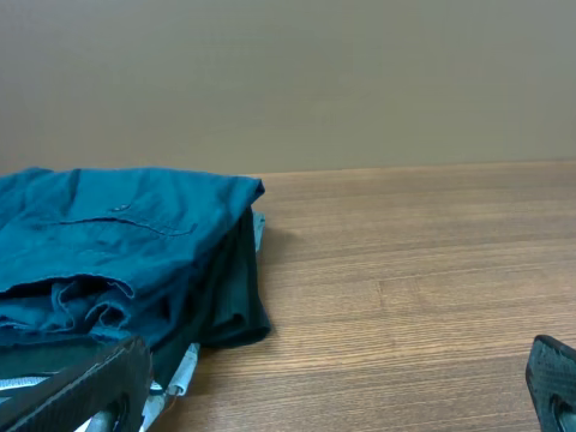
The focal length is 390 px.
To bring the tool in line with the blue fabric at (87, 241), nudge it left.
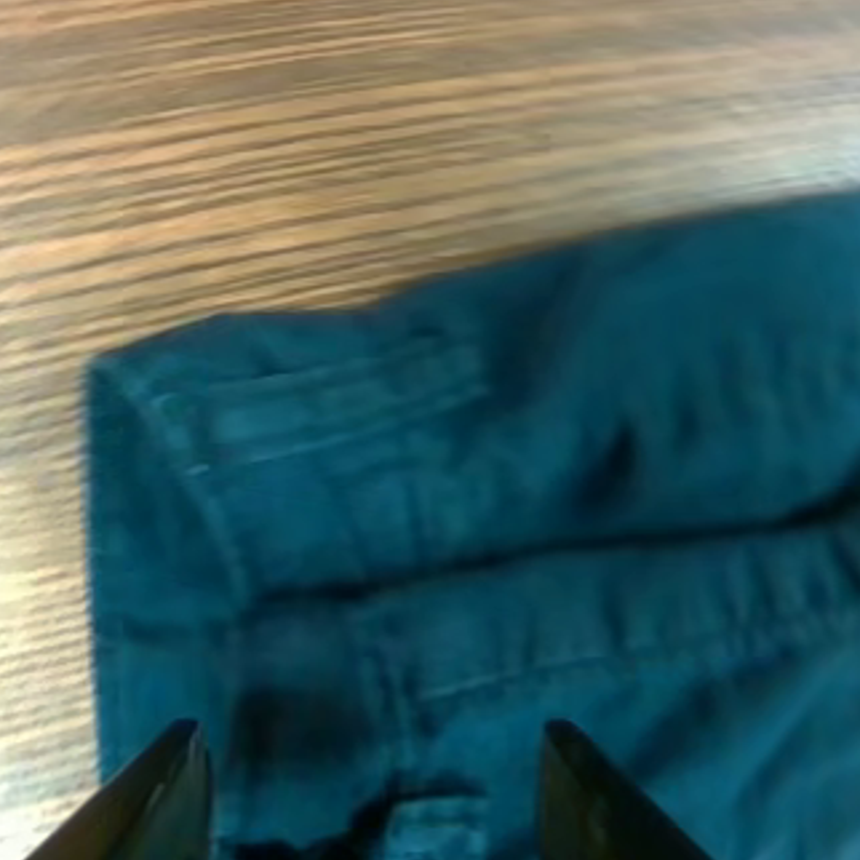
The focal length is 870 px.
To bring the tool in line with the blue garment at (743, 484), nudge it right.
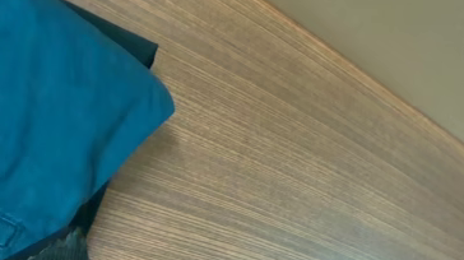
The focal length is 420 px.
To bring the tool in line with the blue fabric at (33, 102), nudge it left.
